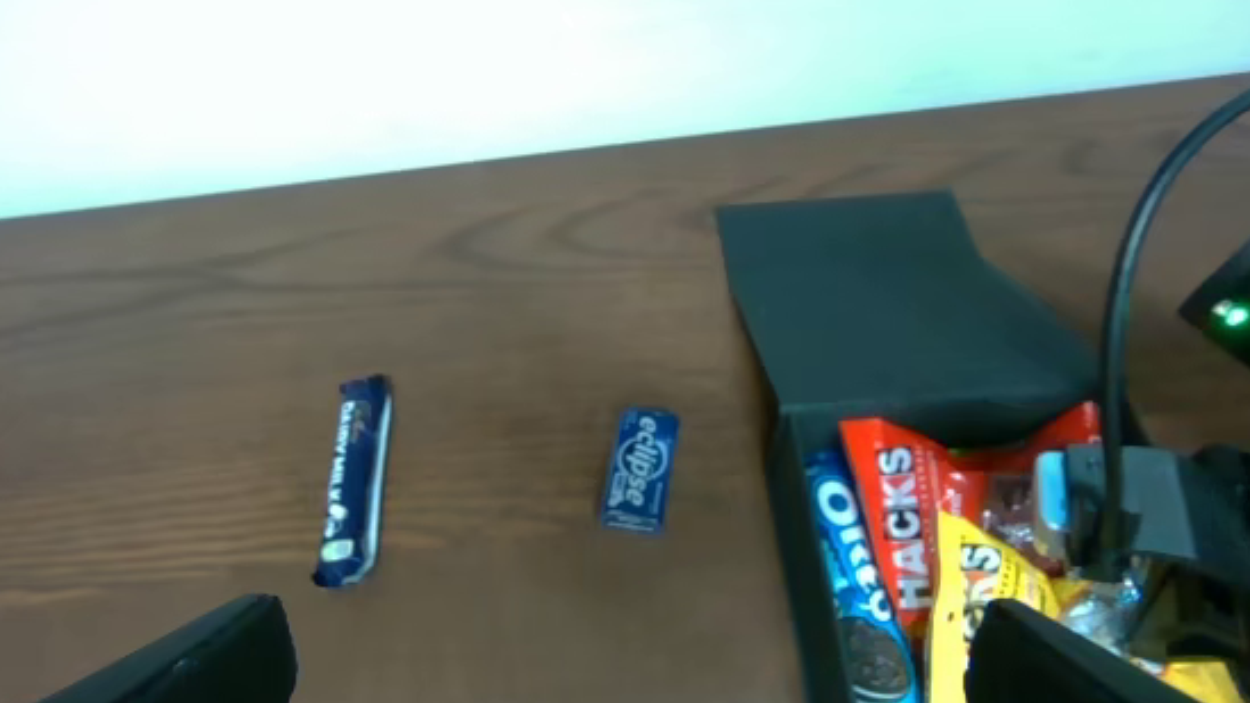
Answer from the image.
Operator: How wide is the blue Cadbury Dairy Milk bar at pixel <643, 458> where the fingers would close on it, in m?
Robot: 0.038 meters
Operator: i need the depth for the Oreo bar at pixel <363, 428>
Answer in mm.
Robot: 485 millimeters
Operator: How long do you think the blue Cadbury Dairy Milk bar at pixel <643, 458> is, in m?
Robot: 0.079 meters
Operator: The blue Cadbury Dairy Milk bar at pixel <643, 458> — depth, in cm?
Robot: 46.7 centimeters
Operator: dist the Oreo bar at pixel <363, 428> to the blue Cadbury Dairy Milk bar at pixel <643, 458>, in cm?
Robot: 18.5 centimeters
